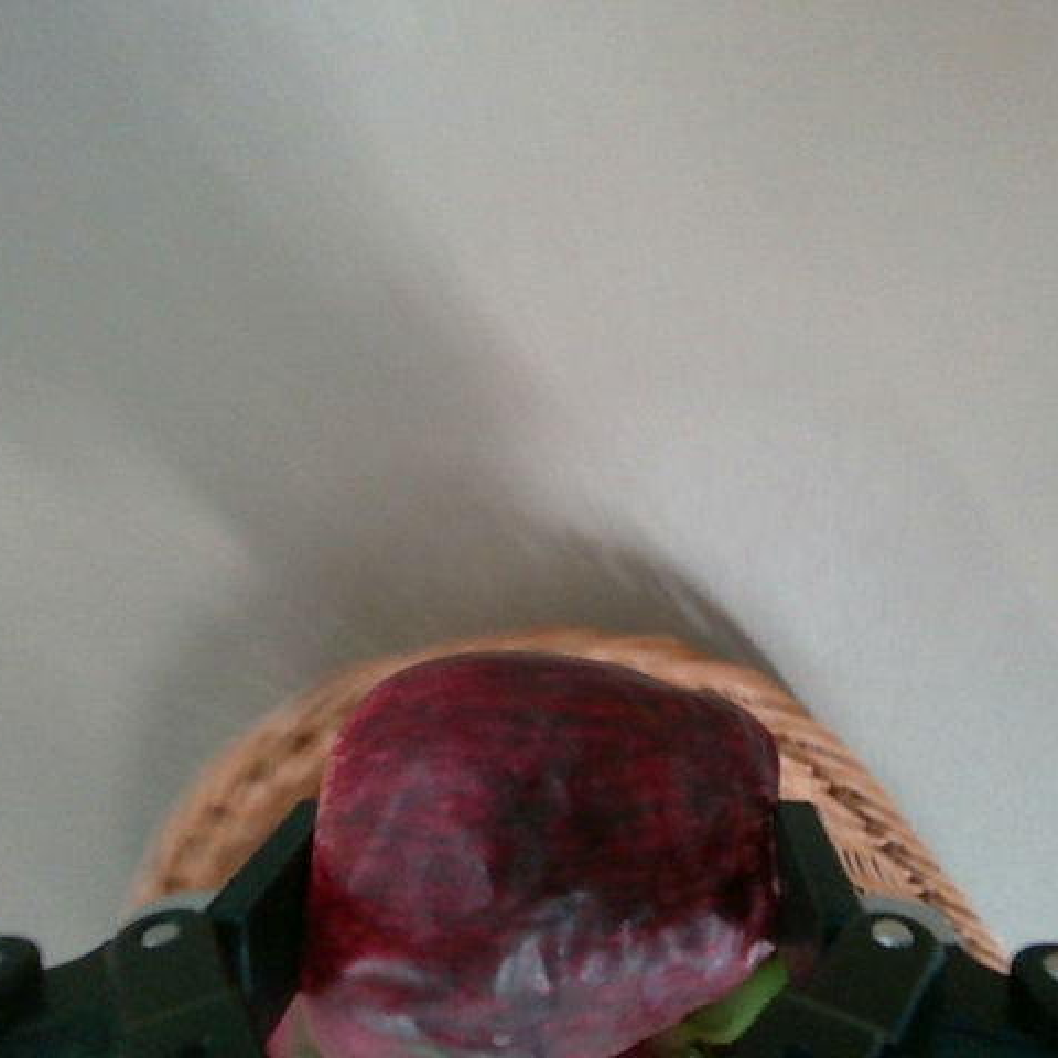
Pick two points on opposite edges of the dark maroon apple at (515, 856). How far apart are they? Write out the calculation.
Physical span ~ 7.1 cm
Edge pixels: (314, 856), (772, 856)
Span in pixels = 772 - 314 = 458 px
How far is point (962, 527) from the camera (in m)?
0.302
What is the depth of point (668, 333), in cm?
27.2
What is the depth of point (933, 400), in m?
0.288
